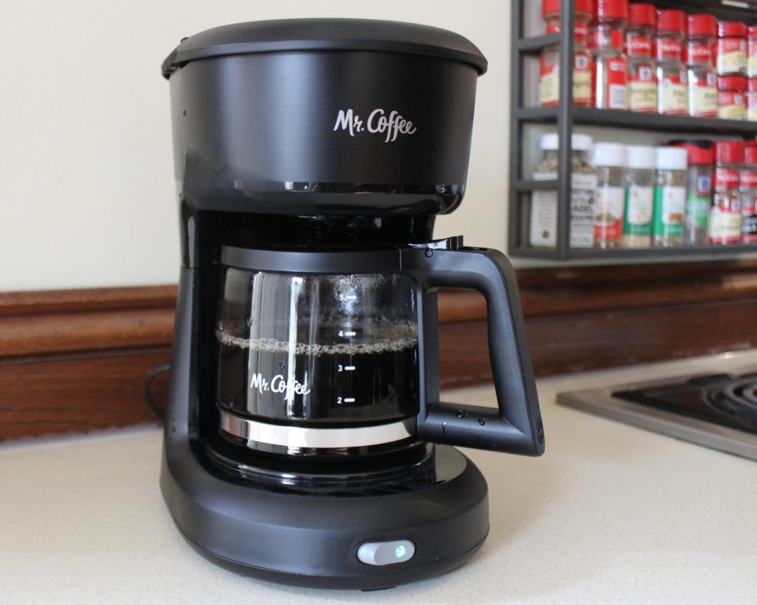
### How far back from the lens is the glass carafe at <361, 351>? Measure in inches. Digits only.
28

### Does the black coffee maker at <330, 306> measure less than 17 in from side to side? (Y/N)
Y

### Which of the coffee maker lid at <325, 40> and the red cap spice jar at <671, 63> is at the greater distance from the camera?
red cap spice jar

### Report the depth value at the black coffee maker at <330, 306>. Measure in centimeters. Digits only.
71

